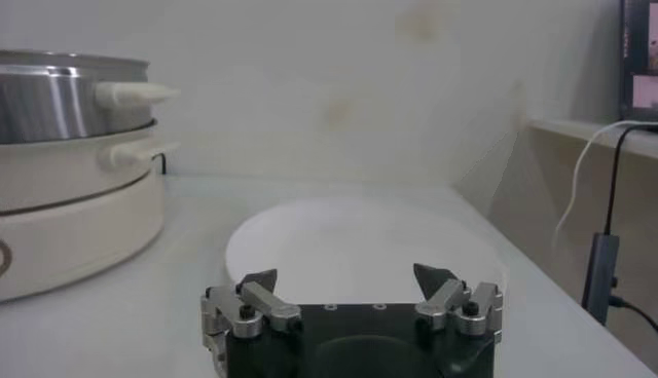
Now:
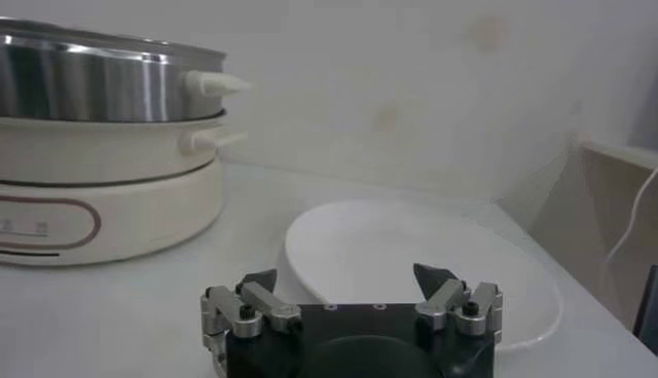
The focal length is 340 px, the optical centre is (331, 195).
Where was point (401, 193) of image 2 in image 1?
[358, 188]
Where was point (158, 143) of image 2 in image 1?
[75, 161]
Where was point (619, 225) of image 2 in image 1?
[570, 197]
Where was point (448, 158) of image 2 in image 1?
[402, 148]
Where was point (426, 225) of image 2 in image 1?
[379, 217]
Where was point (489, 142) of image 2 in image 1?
[439, 128]
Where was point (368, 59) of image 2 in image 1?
[310, 56]
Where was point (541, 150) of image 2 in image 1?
[489, 132]
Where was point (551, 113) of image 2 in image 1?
[495, 95]
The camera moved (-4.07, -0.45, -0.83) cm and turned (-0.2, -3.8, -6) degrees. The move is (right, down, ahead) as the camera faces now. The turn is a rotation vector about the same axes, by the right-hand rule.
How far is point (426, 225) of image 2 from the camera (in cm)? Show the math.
In image 1: (379, 217)
Lens distortion: small
With the camera's turn undone = (379, 217) rotated by (0.2, 3.8, 6) degrees = (400, 222)
Disparity in x = 400 - 426 = -26 px
Pixels from centre = 400 - 331 = 69 px
Depth = (focal length * move right - pixels from centre * move ahead) / disparity = (340 * (-4.07) - 69 * (-0.83)) / (-26) = (-1383.8 - (-57.27)) / (-26) = -1326.53 / (-26) = 51.0 cm
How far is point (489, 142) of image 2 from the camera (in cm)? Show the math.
In image 1: (439, 128)
Lens distortion: small
With the camera's turn undone = (439, 128) rotated by (0.2, 3.8, 6) degrees = (471, 138)
Disparity in x = 471 - 489 = -18 px
Pixels from centre = 471 - 331 = 140 px
Depth = (focal length * move right - pixels from centre * move ahead) / disparity = (340 * (-4.07) - 140 * (-0.83)) / (-18) = (-1383.8 - (-116.2)) / (-18) = -1267.6 / (-18) = 70.4 cm
